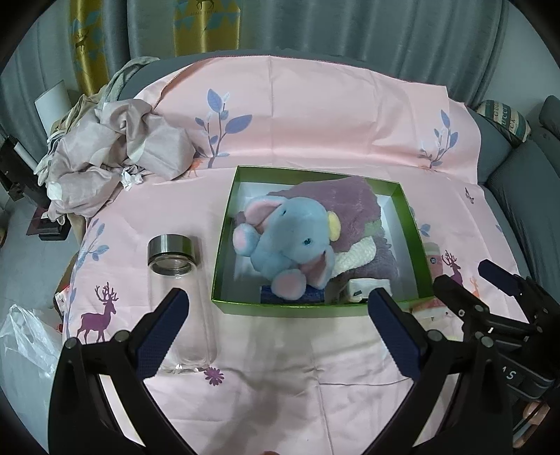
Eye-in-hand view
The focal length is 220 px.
Range to the spot at pixel (x=226, y=254), in millimetres? Leave out the unit.
=> 267
Which has the larger distance to the camera, the spot at pixel (x=216, y=153) or the spot at pixel (x=294, y=104)?
=> spot at pixel (x=216, y=153)
Is the spot at pixel (x=367, y=76) less than 200 millimetres from the camera?
=> No.
What depth would a depth sensor at the camera report for the spot at pixel (x=202, y=209), in millimetres? Leave out the unit.
=> 342
Measured from the camera, is the spot at pixel (x=215, y=59) farther than the spot at pixel (x=131, y=118)?
=> Yes.
Measure how far the spot at pixel (x=226, y=254) and the spot at pixel (x=294, y=104) are from each other. Measure in millimetres. Leave out the unit.
=> 335
Measure the spot at pixel (x=215, y=59) to the spot at pixel (x=367, y=76), straight line. Measure in millimetres. Leave out the unit.
=> 354
